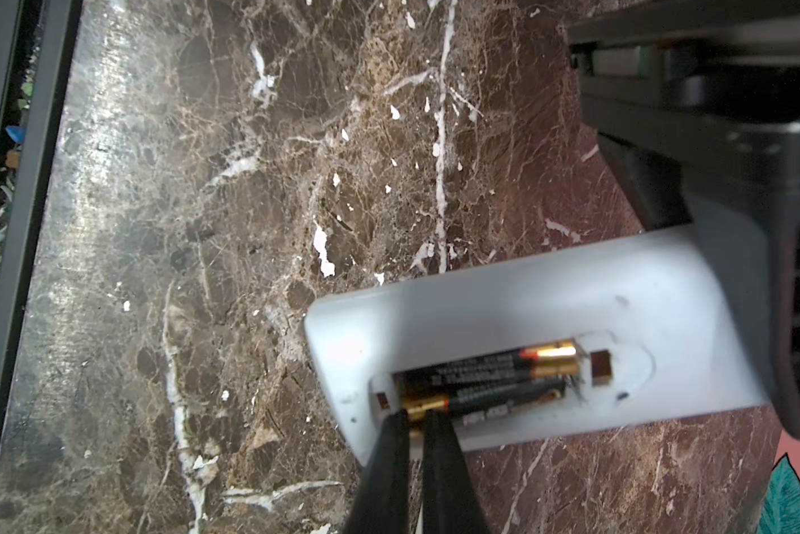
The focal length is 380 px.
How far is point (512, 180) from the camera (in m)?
0.281
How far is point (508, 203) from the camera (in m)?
0.282
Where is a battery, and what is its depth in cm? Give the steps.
Pixel: (551, 359)
Edges: (395, 379), (576, 357)
Span in pixels = sqrt((576 - 395)^2 + (379 - 357)^2) = 182 px
True span ≈ 4.4 cm
Distance = focal length * true span / span in pixels = 380 * 4.4 / 182 = 9.2 cm
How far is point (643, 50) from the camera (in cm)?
7.9
